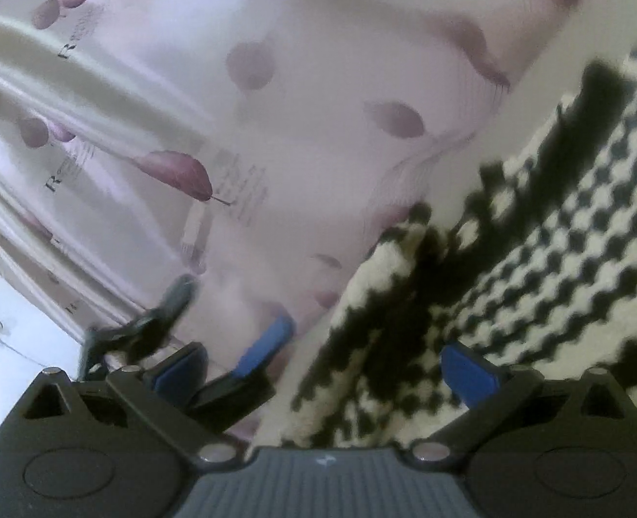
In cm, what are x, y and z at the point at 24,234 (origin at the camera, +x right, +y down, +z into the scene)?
(-98.1, -8.2, 92.3)

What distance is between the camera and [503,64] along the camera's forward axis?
360 mm

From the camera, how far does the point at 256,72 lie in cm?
47.0

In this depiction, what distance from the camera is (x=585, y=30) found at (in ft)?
0.802

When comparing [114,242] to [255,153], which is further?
[114,242]

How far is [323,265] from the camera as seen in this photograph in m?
0.664

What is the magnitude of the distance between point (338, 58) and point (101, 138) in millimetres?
432

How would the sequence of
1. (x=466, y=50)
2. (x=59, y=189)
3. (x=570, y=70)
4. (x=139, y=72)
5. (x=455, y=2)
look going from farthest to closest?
1. (x=59, y=189)
2. (x=139, y=72)
3. (x=466, y=50)
4. (x=455, y=2)
5. (x=570, y=70)

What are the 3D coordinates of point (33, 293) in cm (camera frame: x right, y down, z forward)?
(-113.5, 13.6, 112.4)

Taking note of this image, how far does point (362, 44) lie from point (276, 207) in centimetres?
28.4

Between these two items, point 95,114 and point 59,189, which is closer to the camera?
point 95,114

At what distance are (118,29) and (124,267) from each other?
21.49 inches

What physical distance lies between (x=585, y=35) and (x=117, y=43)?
67.2cm

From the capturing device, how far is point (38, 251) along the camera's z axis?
3.051ft

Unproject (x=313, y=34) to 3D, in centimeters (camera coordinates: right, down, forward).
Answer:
(-0.8, -29.3, 41.4)

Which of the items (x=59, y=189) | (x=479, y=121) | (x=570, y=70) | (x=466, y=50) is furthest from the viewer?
(x=59, y=189)

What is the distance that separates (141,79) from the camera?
49.9 centimetres

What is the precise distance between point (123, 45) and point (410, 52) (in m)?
0.464

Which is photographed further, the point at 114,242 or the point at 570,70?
the point at 114,242

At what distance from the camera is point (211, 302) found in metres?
0.820

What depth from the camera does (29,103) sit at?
1.915 feet

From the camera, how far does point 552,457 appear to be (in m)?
0.049

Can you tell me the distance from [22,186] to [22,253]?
0.551 metres
